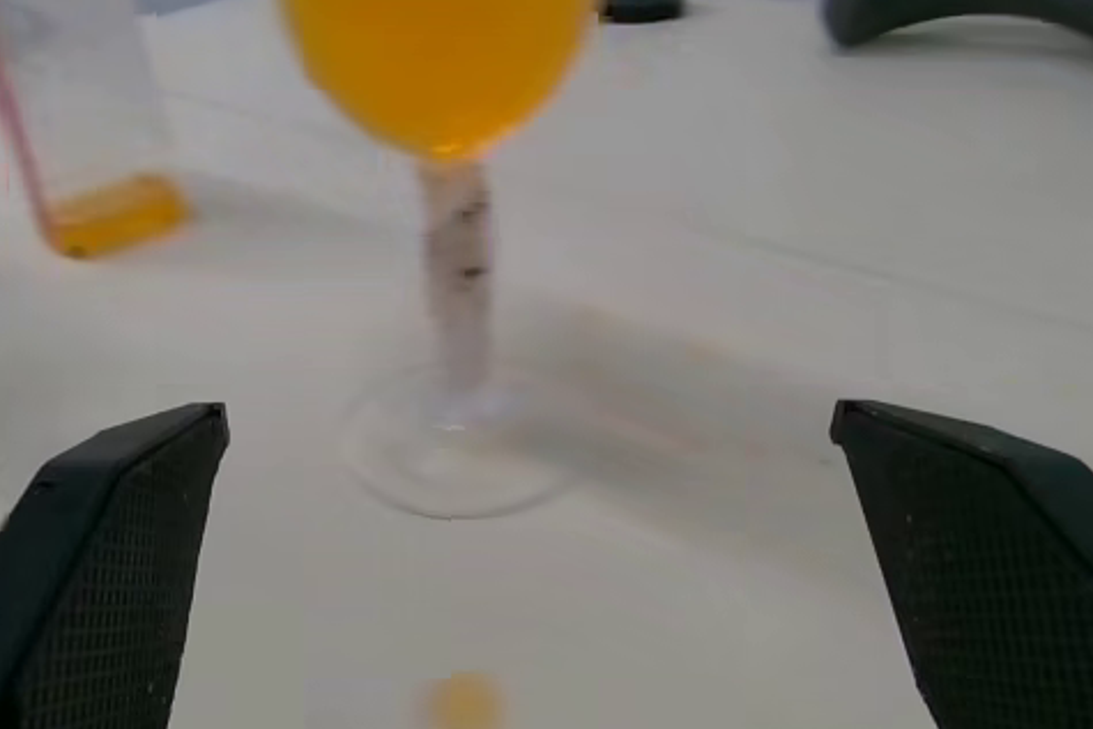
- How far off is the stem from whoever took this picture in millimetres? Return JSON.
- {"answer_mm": 209}
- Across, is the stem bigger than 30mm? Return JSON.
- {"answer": false}
